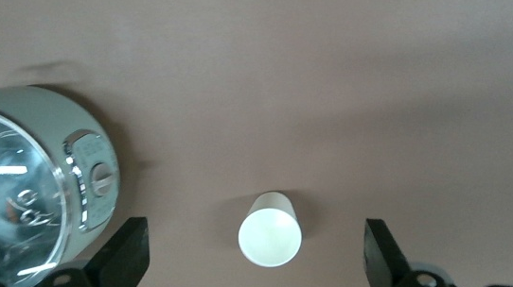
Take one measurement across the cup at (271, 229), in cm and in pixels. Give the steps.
Actual size ≈ 7.6 cm
Opposite edges: (246, 216), (300, 246)
Size in pixels = √((300 - 246)² + (246 - 216)²) = 62 px
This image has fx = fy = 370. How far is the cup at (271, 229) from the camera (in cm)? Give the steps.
Depth = focal length · actual size / size in pixels = 370 · 7.6 / 62 = 45.4 cm
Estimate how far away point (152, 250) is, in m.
0.54
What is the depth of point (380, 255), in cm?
12.5
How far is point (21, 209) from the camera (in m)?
0.48
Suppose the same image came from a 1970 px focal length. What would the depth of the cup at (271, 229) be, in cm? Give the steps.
Depth = focal length · actual size / size in pixels = 1970 · 7.6 / 62 = 241.5 cm
